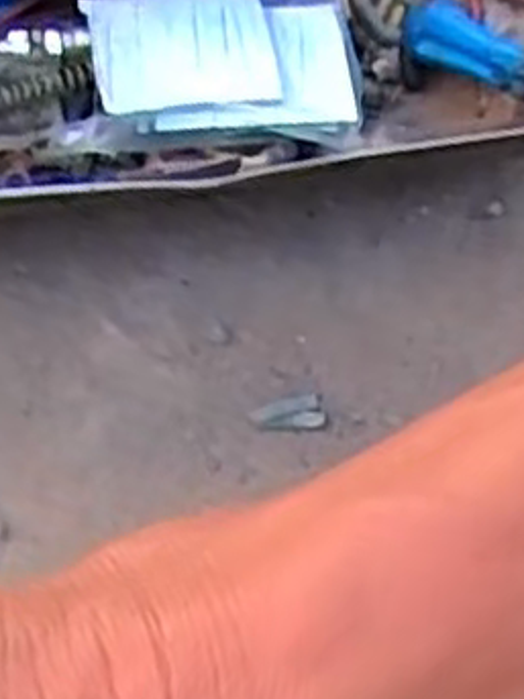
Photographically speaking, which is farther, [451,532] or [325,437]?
[325,437]

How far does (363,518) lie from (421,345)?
0.337 m

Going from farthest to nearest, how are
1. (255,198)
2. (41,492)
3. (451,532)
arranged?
(255,198), (41,492), (451,532)

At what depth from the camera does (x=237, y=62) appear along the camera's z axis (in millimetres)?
527

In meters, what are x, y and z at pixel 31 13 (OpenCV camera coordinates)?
(-0.096, -0.140, 0.556)

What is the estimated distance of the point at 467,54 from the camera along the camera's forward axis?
0.541 meters

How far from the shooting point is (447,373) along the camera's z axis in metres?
0.538

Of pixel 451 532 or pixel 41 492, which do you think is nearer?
pixel 451 532

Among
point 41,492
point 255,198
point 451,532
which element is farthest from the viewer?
point 255,198

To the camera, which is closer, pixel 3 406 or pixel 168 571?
pixel 168 571

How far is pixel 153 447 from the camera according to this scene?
517 millimetres

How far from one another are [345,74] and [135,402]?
157mm

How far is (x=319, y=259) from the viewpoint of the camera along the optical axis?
1.791ft

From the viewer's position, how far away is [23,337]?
0.531m

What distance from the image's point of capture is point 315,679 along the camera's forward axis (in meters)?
0.191

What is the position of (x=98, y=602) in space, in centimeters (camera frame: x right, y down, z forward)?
(-2.5, 3.9, 20.3)

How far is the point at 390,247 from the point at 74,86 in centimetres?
14.5

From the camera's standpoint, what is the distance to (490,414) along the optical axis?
8.79 inches

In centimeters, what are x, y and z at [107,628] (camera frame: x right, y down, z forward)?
(-2.3, 4.2, 19.7)

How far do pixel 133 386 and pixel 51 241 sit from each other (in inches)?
2.83

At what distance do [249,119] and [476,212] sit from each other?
0.348 feet

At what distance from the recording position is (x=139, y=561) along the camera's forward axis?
214mm

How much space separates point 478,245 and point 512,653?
14.32 inches
